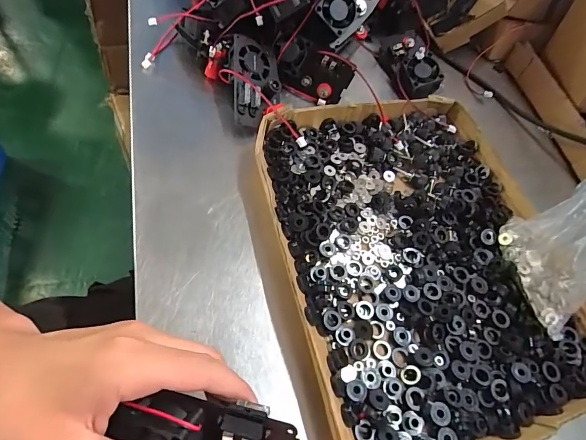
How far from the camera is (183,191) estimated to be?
1.133 ft

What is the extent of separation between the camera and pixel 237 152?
0.374m

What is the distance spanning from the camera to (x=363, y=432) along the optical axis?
262mm

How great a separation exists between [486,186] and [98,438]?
14.86 inches

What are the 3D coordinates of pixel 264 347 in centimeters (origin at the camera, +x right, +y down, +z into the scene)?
(-2.2, 9.8, 28.9)

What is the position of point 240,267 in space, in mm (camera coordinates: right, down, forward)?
(-43, 39, 314)

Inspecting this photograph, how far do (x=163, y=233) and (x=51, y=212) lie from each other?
1154 millimetres

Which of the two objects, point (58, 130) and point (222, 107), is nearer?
point (222, 107)

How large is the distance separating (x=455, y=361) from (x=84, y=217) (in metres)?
1.278

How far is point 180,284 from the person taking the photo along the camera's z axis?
11.78 inches

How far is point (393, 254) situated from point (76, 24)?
1.668m

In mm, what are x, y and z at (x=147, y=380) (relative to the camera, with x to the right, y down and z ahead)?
(-71, 79, 185)

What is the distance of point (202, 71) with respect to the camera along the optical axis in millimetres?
421

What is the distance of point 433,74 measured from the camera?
43.0 cm

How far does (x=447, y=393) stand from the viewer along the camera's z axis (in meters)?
0.278

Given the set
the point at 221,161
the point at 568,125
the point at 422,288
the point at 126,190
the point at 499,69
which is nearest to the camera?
the point at 422,288

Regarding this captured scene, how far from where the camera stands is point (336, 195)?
13.90 inches

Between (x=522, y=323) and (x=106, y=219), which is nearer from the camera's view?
(x=522, y=323)

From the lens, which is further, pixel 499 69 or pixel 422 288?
pixel 499 69

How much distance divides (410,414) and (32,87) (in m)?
1.628

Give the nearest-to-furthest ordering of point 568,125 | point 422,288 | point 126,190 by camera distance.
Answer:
point 422,288
point 568,125
point 126,190

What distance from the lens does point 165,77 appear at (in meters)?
0.415
